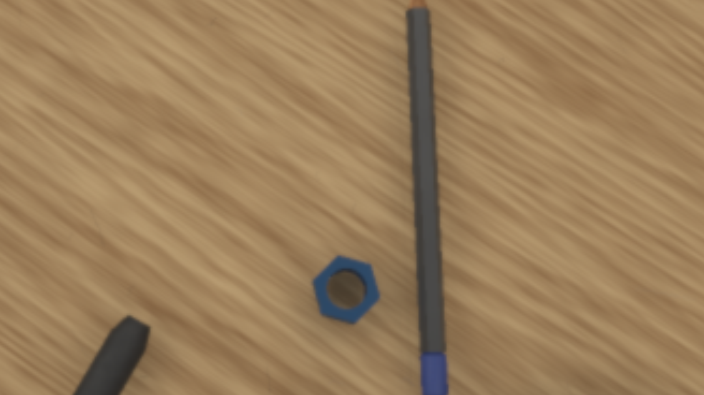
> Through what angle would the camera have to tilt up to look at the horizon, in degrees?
78°.
